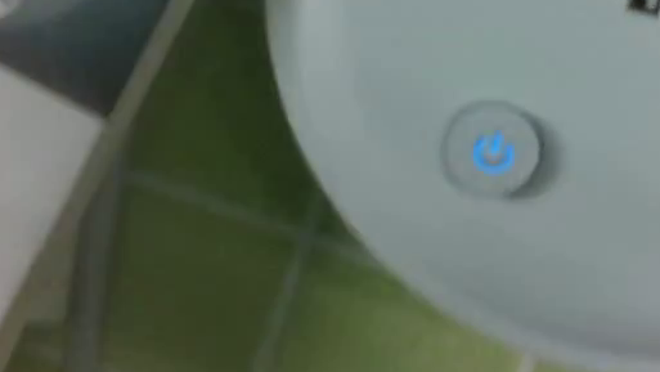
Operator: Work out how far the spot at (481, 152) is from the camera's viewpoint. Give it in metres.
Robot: 0.190 m
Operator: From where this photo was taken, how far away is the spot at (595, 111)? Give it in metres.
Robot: 0.187 m
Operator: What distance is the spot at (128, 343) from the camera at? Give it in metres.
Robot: 0.242 m
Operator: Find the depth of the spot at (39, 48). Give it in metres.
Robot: 0.195 m
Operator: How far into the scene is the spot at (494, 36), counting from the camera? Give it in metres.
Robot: 0.188 m
